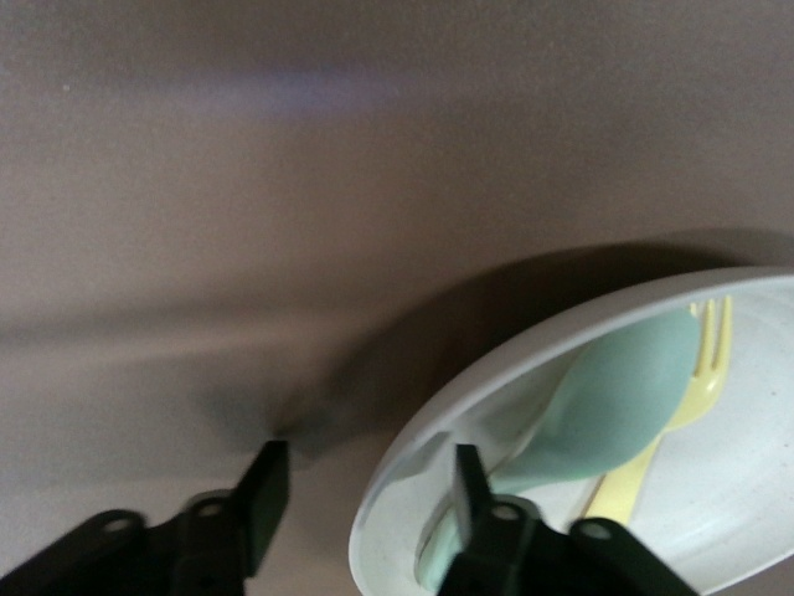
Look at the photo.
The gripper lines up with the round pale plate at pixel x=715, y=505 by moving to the right.
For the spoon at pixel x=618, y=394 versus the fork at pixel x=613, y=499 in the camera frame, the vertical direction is up.
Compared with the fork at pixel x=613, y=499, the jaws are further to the left in the image.
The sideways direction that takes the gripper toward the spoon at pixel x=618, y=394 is right.
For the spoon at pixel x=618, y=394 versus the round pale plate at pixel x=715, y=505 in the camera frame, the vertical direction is up.
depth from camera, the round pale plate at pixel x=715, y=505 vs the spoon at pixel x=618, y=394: farther
